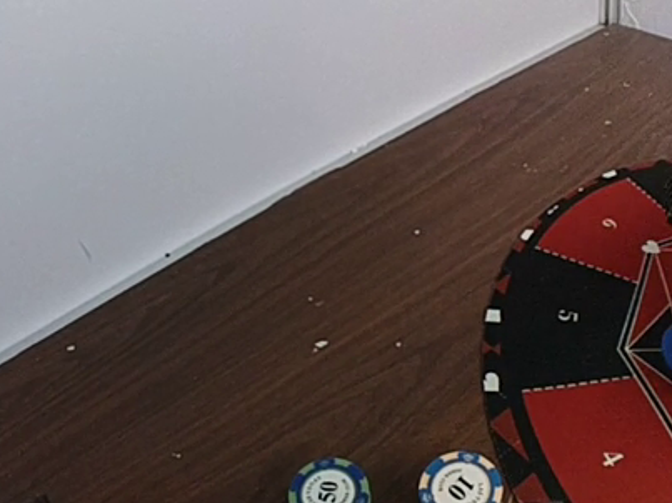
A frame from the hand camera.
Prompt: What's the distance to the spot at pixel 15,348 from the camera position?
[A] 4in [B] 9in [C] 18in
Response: C

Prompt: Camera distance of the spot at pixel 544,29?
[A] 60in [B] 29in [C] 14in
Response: B

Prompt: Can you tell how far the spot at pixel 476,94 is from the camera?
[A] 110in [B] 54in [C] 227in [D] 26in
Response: D

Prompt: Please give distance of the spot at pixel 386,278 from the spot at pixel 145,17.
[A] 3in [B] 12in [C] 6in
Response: B

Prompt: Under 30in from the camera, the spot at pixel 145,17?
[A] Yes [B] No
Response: A

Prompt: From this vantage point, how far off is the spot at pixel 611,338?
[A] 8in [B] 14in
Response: B

